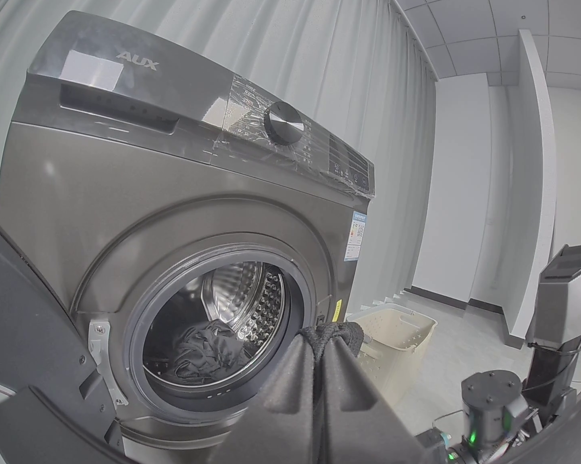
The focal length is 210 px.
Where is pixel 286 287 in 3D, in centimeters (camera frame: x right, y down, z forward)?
(-1.1, 12.0, 44.0)

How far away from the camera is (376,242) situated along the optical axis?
4.981ft

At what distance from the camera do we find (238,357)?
0.436 m

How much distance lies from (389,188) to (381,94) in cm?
72.4

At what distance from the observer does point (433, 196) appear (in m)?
2.093

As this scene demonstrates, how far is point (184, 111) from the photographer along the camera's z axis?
18.2cm

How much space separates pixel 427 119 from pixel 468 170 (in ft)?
2.507

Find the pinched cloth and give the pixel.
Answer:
[332,333]

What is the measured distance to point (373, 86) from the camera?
1172 millimetres

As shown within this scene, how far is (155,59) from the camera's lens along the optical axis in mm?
152

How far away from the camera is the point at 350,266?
0.470 meters

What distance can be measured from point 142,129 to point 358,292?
159.2cm

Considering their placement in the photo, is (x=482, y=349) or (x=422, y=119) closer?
(x=482, y=349)

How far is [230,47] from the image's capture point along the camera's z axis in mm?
627

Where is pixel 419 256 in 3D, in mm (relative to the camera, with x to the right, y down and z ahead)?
(1524, 306, 2195)

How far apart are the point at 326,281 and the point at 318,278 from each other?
0.091 ft

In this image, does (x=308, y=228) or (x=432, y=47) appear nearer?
(x=308, y=228)

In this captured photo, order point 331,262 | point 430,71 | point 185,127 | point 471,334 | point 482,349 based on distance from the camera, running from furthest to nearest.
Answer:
point 430,71 → point 471,334 → point 482,349 → point 331,262 → point 185,127
